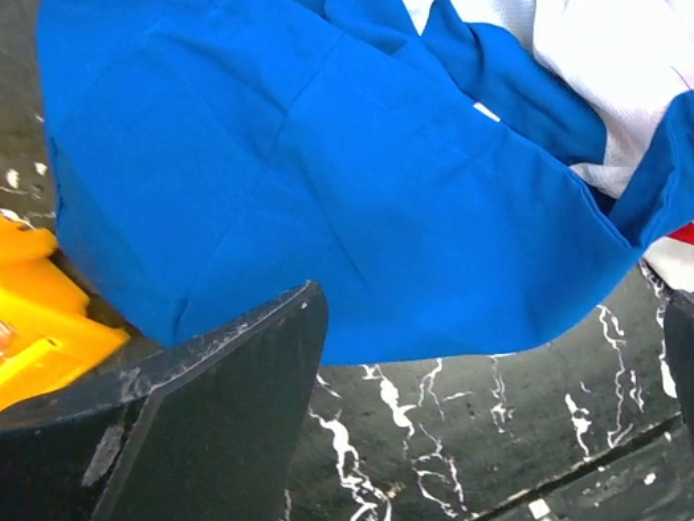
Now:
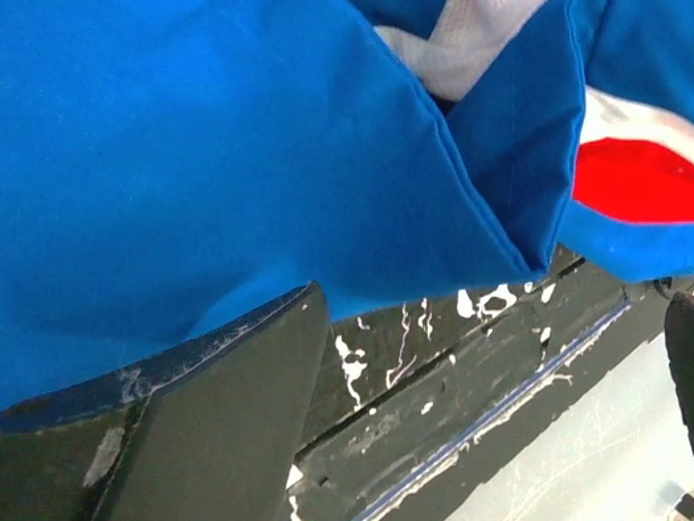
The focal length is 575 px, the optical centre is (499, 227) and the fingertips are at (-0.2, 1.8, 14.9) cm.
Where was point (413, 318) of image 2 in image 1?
[626, 390]
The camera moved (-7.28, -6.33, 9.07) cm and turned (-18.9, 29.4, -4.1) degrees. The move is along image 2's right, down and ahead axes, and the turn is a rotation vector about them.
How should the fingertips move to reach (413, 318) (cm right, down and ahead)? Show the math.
Match in image 1: (626, 390)
Lens distortion: small
With the camera's turn undone = (626, 390) rotated by (18.9, -29.4, 4.1) degrees = (317, 191)
Disparity in y = 191 − 318 = -127 px
Pixels from centre = 191 − 227 = -36 px
Depth = (focal length × move down − pixels from centre × move ahead) ÷ disparity = (575 × (-6.33) − (-36) × 9.07) ÷ (-127) = (-3639.75 − (-326.52)) ÷ (-127) = -3313.23 ÷ (-127) = 26.1 cm
Right of the camera = (x − centre x) × depth ÷ focal length = (413 − 499) × 26.1 ÷ 575 = -3.9 cm
Down from the camera = (y − centre y) × depth ÷ focal length = (318 − 227) × 26.1 ÷ 575 = 4.1 cm
From the fingertips = (right, down, depth) − fingertips = (-3.9, 4.1, 26.1) − (-0.2, 1.8, 14.9) = (-3.7, 2.3, 11.2) cm
Would the fingertips close on that exact spot? no
